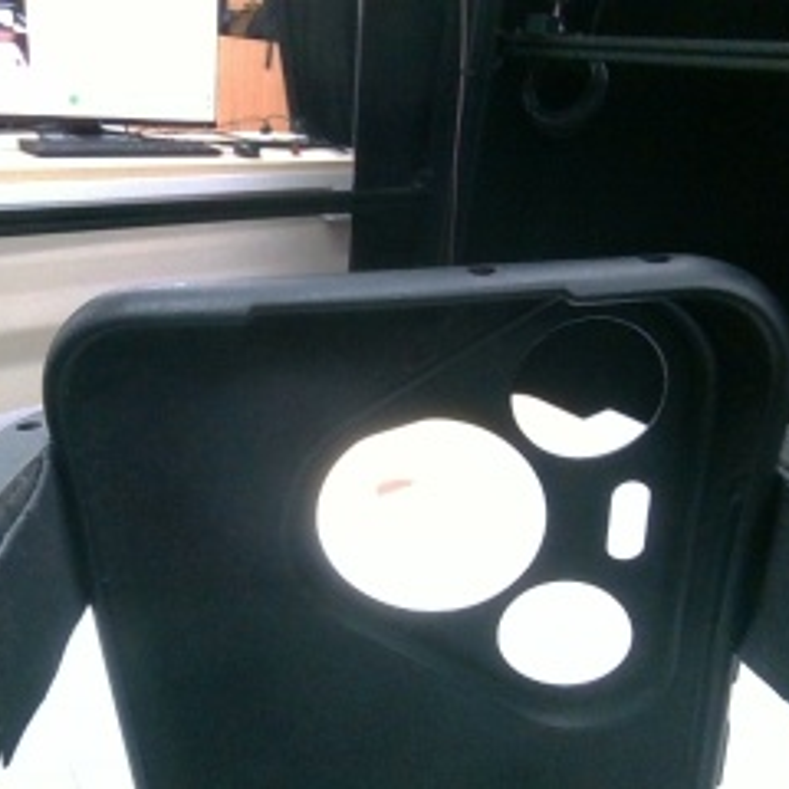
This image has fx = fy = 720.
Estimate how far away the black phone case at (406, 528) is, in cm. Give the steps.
Physical size ≈ 7.8 cm
Edges: (84, 538), (757, 518)
Size in pixels = √((757 − 84)² + (538 − 518)²) = 673 px
Distance from the camera = focal length × physical size ÷ size in pixels = 720 × 7.8 ÷ 673 = 8.3 cm
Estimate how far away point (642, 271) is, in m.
0.076
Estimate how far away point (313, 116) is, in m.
2.196
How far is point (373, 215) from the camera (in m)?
1.439
